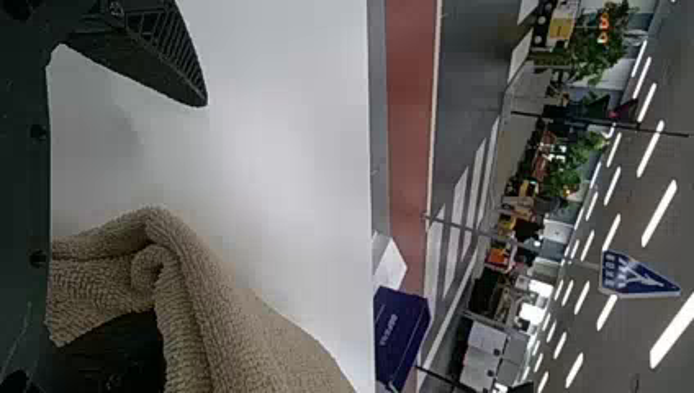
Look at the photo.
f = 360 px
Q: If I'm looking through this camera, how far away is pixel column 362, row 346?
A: 0.58m.
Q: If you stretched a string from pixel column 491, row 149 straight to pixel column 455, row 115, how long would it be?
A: 2.62m.
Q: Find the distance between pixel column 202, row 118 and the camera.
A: 0.23m.
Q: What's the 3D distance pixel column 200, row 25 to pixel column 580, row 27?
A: 9.53m.
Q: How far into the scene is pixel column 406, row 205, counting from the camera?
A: 3.10m.
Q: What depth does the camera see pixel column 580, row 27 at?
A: 7.49m.
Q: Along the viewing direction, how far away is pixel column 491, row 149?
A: 6.02m.
